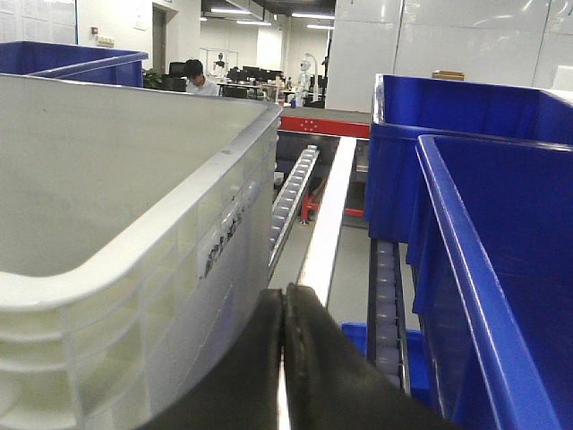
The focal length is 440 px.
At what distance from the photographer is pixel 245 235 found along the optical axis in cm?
32.1

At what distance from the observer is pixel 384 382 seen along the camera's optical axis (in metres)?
0.07

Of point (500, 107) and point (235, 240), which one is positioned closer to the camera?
point (235, 240)

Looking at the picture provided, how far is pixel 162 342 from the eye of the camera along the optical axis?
0.660ft

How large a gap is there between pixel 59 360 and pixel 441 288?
33.4 cm

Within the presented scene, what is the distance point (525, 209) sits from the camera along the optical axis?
1.777 ft

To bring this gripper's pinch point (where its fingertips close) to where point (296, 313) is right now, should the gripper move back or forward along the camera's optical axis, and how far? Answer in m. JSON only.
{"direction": "back", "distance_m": 0.020}

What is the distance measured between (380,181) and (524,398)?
48.0 centimetres

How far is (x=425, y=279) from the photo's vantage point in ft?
1.56

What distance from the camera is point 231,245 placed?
0.29 metres

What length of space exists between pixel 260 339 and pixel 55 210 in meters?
0.42

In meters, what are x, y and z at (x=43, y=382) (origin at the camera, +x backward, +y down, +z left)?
(-0.158, 0.064, 0.086)

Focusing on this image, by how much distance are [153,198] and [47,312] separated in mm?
273

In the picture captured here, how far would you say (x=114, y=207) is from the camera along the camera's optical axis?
1.397ft

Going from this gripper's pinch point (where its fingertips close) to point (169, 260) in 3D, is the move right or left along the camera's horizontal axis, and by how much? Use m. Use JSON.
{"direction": "left", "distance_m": 0.049}

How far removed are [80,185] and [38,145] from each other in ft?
0.17

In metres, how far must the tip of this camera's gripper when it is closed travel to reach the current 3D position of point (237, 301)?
0.22

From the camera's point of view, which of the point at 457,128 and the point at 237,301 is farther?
the point at 457,128

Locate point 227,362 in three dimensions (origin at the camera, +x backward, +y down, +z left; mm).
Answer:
(-80, 29, 10)

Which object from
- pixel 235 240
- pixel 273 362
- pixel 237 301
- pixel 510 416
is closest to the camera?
pixel 273 362

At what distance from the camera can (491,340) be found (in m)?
0.20

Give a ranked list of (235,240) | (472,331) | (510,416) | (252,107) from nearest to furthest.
(510,416), (472,331), (235,240), (252,107)

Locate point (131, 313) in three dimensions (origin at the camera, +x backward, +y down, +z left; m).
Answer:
(-0.174, 0.044, 0.060)

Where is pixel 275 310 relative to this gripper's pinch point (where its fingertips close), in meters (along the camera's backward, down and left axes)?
(0.018, -0.005, 0.003)

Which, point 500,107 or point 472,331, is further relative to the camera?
point 500,107

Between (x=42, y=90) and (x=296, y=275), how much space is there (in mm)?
321

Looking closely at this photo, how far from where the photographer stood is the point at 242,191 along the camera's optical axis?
11.28 inches
